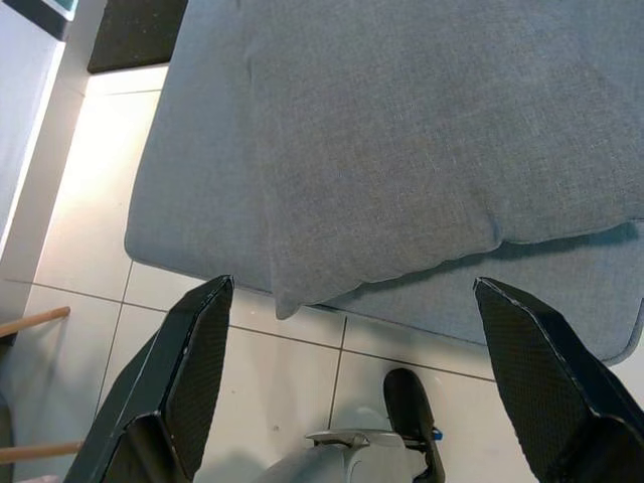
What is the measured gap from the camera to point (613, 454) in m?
0.067

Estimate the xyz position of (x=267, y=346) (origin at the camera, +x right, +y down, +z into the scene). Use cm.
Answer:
(-10.9, 21.2, 80.1)

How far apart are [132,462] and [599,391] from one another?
0.079m

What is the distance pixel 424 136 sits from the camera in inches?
9.02

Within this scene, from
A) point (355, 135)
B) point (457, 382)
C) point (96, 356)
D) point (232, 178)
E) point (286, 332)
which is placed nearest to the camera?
point (355, 135)

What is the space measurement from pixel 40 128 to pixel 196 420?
1.388 m

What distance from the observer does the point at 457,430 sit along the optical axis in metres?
0.623

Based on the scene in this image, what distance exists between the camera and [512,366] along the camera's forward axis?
0.093 meters

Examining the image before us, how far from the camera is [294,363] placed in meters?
0.770

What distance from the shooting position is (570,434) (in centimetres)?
7.2

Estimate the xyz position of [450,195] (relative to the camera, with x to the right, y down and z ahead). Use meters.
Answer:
(0.071, -0.024, 0.224)

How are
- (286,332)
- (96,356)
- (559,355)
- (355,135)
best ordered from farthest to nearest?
(96,356), (286,332), (355,135), (559,355)

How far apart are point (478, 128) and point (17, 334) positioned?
53.19 inches

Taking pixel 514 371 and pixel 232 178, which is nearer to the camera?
pixel 514 371

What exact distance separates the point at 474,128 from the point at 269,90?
144mm

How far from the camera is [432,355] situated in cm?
68.1

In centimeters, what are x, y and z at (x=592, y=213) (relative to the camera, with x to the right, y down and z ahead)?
(13.5, -1.3, 20.2)

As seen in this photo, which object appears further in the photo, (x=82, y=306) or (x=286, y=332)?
(x=82, y=306)

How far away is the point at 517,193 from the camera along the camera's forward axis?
0.696 feet

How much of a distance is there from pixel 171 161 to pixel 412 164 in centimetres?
34.1

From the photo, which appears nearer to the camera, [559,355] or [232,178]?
[559,355]

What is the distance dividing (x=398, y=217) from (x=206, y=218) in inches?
10.35

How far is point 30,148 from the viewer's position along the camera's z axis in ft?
3.772
